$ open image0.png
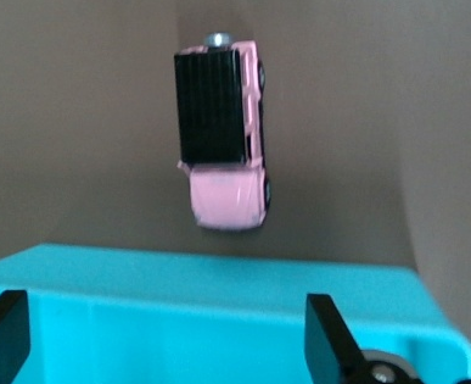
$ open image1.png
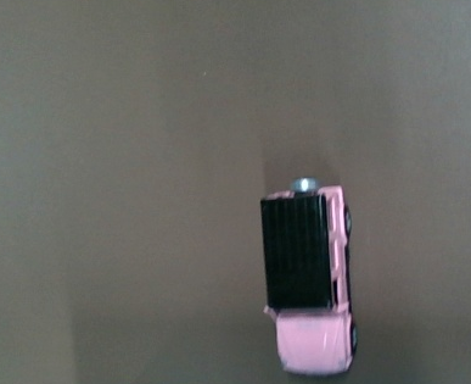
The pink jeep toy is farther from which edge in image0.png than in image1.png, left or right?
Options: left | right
right
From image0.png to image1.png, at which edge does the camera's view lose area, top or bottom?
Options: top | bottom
bottom
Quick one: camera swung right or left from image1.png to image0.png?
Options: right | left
right
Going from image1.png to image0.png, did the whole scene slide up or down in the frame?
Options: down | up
up
